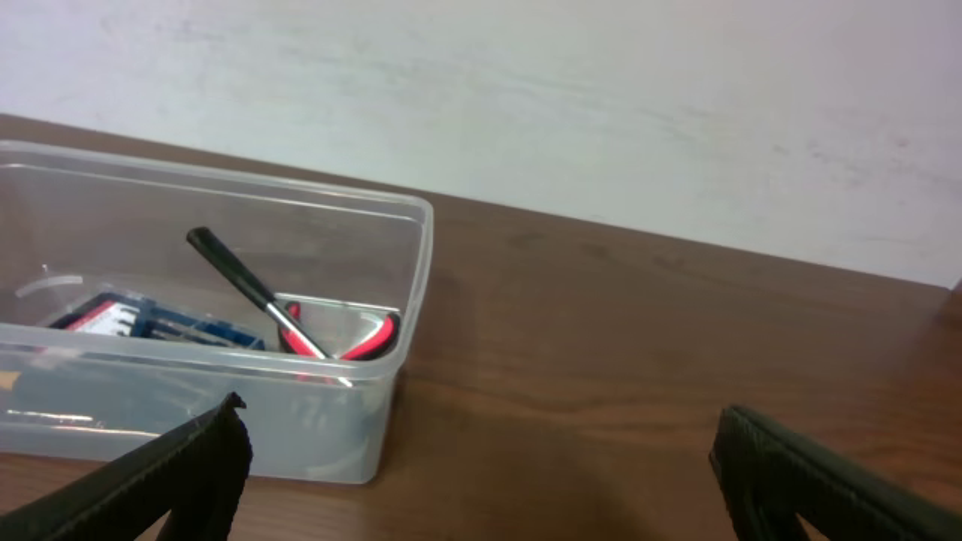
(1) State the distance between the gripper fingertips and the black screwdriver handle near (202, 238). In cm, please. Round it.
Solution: About 30 cm
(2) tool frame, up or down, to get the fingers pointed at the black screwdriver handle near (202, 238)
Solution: Down
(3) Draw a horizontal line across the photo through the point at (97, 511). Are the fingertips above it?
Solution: Yes
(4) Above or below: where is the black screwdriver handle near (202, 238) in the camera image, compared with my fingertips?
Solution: Above
